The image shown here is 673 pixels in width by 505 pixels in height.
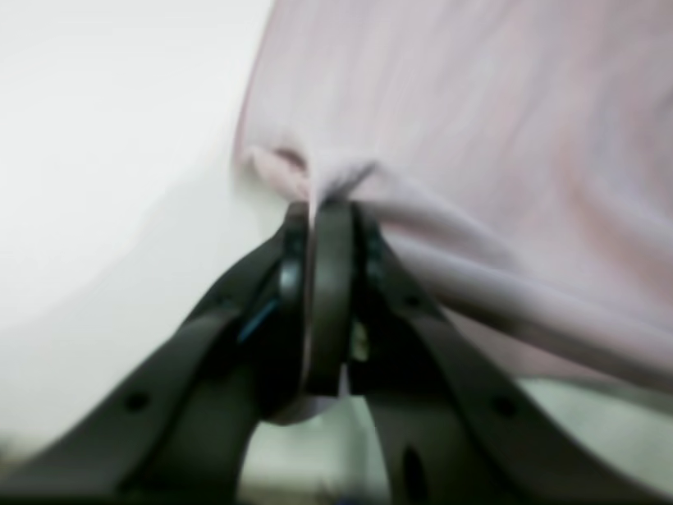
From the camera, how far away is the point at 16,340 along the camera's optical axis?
140 millimetres

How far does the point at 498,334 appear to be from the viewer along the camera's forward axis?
0.621 feet

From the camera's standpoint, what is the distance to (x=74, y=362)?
14.6 centimetres

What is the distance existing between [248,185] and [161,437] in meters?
0.114

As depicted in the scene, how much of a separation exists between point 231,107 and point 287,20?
1.47 inches

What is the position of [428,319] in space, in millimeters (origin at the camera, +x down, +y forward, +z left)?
(12, 81, -16)

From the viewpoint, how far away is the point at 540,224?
0.617 ft

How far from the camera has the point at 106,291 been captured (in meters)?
0.147

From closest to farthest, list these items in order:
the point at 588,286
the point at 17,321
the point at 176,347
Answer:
1. the point at 176,347
2. the point at 17,321
3. the point at 588,286

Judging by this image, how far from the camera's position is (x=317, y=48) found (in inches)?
6.28

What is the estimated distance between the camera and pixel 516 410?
0.206ft

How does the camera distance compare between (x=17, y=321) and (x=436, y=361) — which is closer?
(x=436, y=361)

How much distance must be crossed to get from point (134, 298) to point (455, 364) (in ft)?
0.389

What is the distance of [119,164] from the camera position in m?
0.146

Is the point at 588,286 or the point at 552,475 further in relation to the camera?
the point at 588,286

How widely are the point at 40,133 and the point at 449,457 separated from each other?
0.484 ft

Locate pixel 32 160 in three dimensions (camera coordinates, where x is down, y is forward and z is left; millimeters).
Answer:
(-29, 138, 95)

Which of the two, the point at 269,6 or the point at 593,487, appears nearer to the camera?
the point at 593,487

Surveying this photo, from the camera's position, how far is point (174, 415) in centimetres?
6.1

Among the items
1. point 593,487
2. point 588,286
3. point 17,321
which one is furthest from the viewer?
point 588,286

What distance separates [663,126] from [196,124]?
0.204 m

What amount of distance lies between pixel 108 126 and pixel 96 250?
0.040 meters

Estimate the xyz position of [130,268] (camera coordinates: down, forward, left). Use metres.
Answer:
(0.005, 0.149, 0.069)
